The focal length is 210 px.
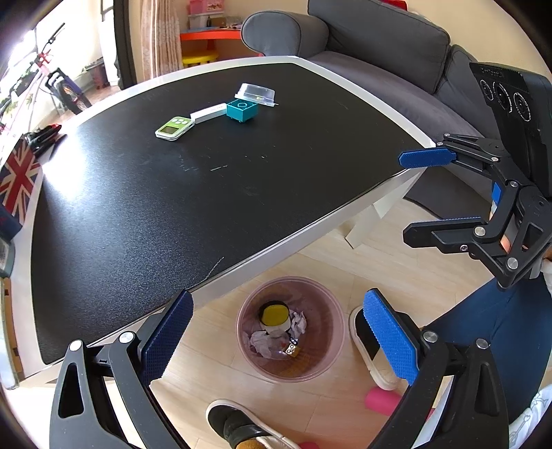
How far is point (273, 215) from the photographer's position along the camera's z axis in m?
0.19

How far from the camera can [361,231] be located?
651 millimetres

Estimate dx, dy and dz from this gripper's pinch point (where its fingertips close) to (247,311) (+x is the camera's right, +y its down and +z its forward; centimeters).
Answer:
(-6.3, 11.8, 27.0)

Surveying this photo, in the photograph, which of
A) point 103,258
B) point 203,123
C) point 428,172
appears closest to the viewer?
point 103,258

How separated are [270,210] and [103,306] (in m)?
0.17

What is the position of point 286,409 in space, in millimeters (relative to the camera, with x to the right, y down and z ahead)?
(21, 476, 434)

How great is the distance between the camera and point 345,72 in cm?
51.6

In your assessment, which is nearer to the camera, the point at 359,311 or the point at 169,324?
the point at 169,324

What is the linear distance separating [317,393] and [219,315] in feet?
1.18

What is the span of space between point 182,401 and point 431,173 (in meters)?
1.21

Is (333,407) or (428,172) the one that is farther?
(428,172)

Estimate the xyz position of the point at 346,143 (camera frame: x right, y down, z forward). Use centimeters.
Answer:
(9.3, -12.5, 26.2)

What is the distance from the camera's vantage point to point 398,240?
753 mm

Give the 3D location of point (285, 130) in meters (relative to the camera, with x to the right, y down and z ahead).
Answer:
(0.009, -0.139, 0.259)

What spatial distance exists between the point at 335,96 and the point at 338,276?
1.693 feet

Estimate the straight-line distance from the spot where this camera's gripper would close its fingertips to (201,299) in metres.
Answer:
0.07

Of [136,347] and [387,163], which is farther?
[387,163]

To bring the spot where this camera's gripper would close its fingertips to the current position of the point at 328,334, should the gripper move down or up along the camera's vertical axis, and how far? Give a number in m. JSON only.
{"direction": "down", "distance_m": 0.189}

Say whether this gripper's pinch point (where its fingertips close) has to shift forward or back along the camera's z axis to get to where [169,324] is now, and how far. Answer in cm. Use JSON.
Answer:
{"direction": "back", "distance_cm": 4.9}

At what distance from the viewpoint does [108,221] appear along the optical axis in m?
0.16

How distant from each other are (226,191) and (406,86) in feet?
3.22

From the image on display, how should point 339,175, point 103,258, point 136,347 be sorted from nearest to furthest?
point 136,347 → point 103,258 → point 339,175

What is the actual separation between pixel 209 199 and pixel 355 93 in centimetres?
42.6

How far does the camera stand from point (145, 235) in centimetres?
16.2

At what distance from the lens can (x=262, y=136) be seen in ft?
0.80

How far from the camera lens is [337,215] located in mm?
206

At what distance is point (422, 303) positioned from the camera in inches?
24.85
